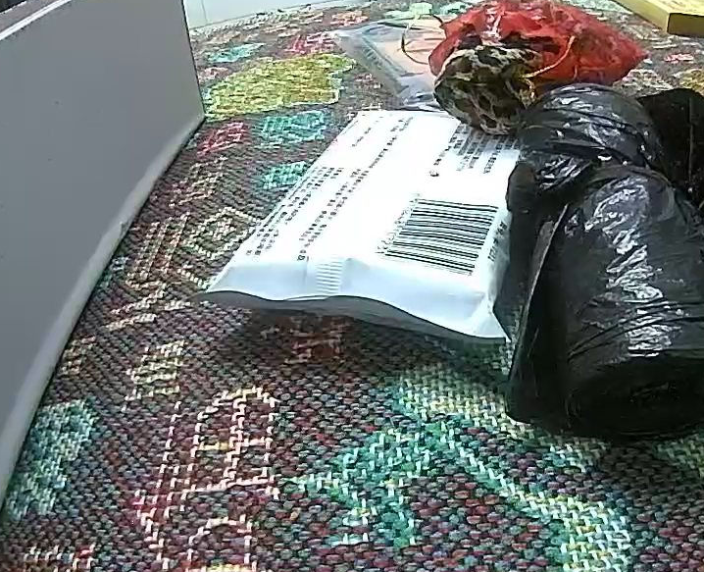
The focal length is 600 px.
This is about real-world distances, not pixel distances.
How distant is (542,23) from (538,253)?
0.358ft

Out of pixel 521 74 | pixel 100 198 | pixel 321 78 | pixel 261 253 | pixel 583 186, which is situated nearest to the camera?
pixel 583 186

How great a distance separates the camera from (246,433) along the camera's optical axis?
0.148 m

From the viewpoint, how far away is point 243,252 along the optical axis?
6.68 inches

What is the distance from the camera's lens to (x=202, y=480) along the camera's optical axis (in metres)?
0.140

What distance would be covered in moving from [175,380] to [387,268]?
6.9cm

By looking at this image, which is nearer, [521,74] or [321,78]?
[521,74]

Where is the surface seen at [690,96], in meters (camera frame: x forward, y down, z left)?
(0.179, -0.072, -0.109)

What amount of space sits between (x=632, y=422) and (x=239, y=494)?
9.2 centimetres

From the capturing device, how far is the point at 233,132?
30.3 cm

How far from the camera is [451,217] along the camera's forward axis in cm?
16.6

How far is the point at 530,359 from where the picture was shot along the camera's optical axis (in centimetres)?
12.7

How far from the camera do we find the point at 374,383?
0.505ft

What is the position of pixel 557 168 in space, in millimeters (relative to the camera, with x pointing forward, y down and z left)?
(149, -32, -51)

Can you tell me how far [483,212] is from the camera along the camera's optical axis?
16.6 centimetres

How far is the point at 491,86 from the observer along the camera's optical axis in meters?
0.190

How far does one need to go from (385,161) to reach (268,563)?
129mm

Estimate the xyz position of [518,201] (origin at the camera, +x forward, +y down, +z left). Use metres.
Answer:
(0.150, -0.022, -0.041)

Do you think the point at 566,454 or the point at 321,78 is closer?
the point at 566,454

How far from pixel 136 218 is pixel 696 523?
0.234 meters

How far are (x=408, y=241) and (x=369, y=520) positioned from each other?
0.073 m

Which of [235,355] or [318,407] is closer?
[318,407]

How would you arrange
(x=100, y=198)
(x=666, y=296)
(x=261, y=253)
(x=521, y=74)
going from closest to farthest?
(x=666, y=296) < (x=261, y=253) < (x=521, y=74) < (x=100, y=198)
